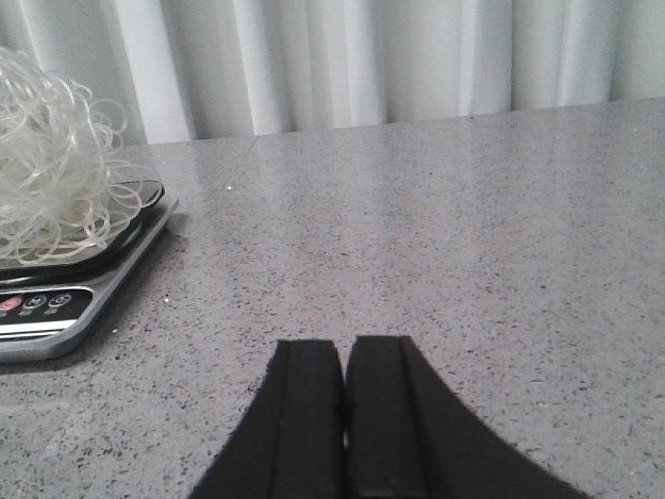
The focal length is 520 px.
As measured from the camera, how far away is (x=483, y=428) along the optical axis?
0.250ft

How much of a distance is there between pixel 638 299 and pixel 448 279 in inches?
3.94

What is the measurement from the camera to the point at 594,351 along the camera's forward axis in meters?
0.249

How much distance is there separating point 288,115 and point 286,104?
0.047 feet

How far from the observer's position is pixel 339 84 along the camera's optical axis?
0.677 m

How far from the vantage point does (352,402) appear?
8.8 centimetres

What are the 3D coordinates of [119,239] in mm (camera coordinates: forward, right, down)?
(339, -137, -6)

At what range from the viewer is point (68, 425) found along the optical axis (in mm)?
241

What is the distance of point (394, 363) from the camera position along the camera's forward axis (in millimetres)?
98

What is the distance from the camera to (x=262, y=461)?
0.071 m

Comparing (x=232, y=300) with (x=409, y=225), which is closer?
(x=232, y=300)

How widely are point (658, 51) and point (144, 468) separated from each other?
72.3 centimetres

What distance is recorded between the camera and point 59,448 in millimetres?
229

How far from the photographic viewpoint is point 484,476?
0.066m

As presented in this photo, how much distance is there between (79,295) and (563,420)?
0.257 metres

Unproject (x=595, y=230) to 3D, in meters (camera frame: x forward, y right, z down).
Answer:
(0.357, 0.178, -0.013)

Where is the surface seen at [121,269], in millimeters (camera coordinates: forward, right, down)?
(328, -131, 12)

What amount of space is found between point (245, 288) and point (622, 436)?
216 millimetres

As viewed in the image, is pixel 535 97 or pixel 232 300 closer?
pixel 232 300

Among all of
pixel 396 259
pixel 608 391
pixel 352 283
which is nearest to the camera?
pixel 608 391

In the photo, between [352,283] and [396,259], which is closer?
[352,283]

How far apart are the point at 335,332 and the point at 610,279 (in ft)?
0.526

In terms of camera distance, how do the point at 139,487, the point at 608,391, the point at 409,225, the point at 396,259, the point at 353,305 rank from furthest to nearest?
the point at 409,225 > the point at 396,259 > the point at 353,305 > the point at 608,391 > the point at 139,487
